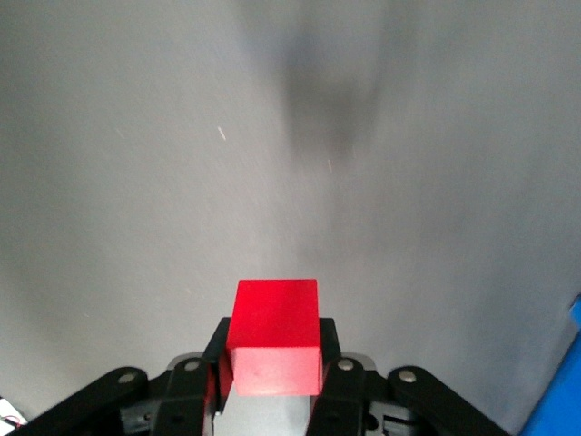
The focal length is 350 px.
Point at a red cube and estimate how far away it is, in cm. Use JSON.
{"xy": [273, 344], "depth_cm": 12.3}
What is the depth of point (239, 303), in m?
0.140
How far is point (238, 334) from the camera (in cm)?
12.8
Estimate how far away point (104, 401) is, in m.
0.100
